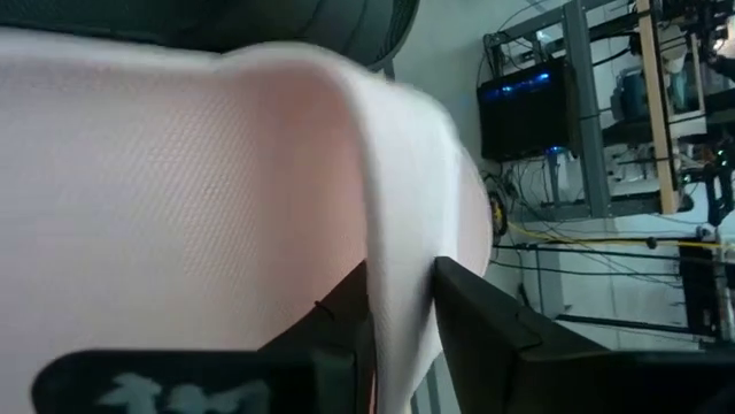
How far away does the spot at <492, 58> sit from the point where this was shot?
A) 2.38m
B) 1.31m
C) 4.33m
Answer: A
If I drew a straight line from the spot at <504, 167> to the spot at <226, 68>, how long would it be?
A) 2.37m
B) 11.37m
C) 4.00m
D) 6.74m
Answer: A
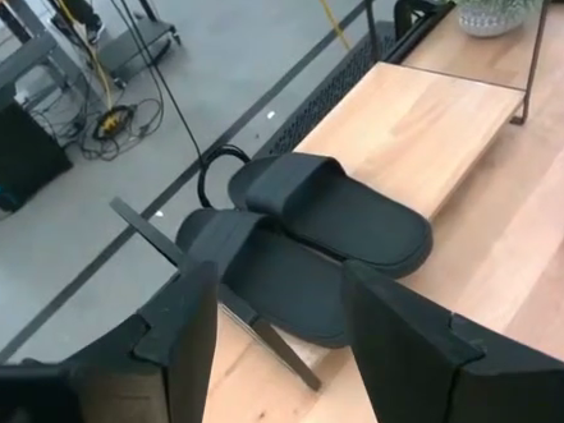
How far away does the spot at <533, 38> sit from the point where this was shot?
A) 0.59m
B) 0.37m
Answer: A
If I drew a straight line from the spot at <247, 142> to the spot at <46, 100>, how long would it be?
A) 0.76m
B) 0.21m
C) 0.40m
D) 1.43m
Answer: D
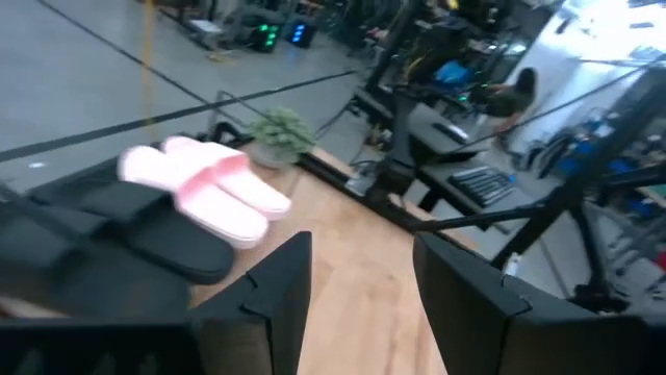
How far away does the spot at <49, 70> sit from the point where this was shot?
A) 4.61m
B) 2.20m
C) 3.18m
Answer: B
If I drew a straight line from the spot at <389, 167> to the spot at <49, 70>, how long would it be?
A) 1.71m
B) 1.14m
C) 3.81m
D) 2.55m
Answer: D
